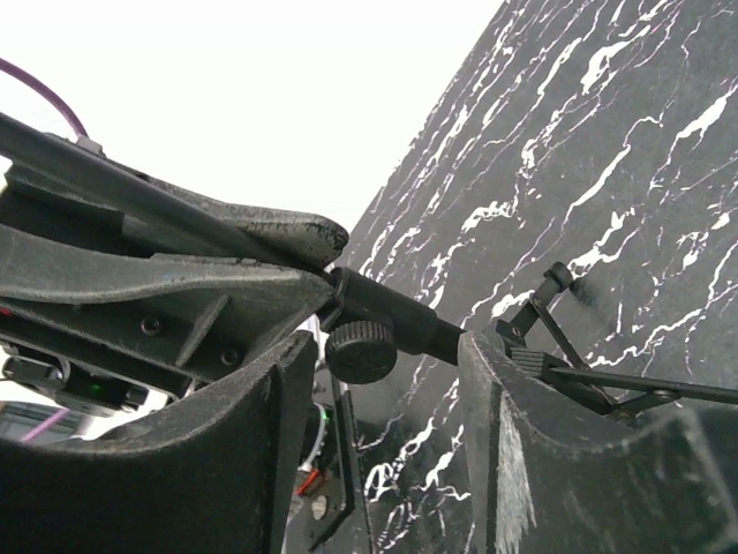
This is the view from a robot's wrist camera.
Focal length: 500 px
<question>Work out how far the surface at (x=599, y=129) is from the camera's viewpoint. Measure in cm. Roughly is fine. Leave out the unit.</question>
<answer>33</answer>
<question>Compute the depth of the surface at (x=551, y=443) in camera coordinates. Measure in cm. Roughly is fine. Leave out the unit.</question>
<answer>6</answer>
<question>Does the gap between the lens and the surface at (x=491, y=25) exceed 30 centimeters? Return a boolean.</question>
<answer>True</answer>
<question>Tell me how much more distant the surface at (x=366, y=91) is than the surface at (x=10, y=509). Measure in cm. Roughly is fine. Leave out the unit.</question>
<answer>57</answer>
<question>Can you tell me which is farther away, the surface at (x=285, y=252) or the surface at (x=284, y=38)?</question>
<answer>surface at (x=284, y=38)</answer>
<question>How far are the surface at (x=284, y=38) and the surface at (x=551, y=443) from each other, in cm? Roughly is fine. Leave out the unit.</question>
<answer>60</answer>
